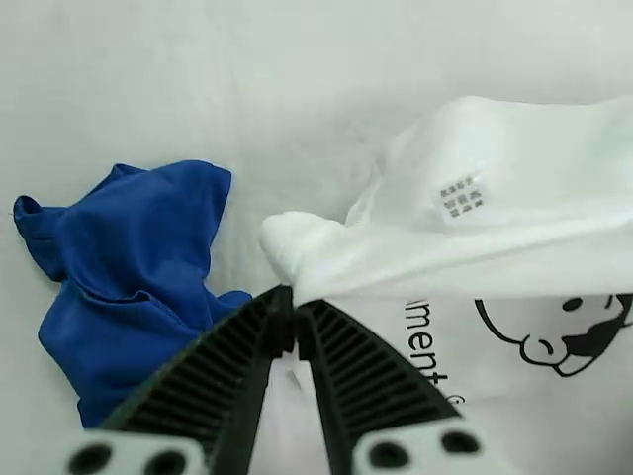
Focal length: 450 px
camera to pixel (x=96, y=406) distance pls
About 25.3 cm

For this image, determine the depth of pixel (x=156, y=109).
About 30.5 cm

distance from camera to pixel (x=328, y=109)?
About 29.0 cm

How far is pixel (x=24, y=422) from where the picture was taken?
About 31.5 cm

Could you estimate how far pixel (x=27, y=227) is from the camera?
About 28.6 cm

Report the depth value at pixel (x=242, y=23).
About 29.9 cm

Depth reading at pixel (x=226, y=263)?
About 29.6 cm

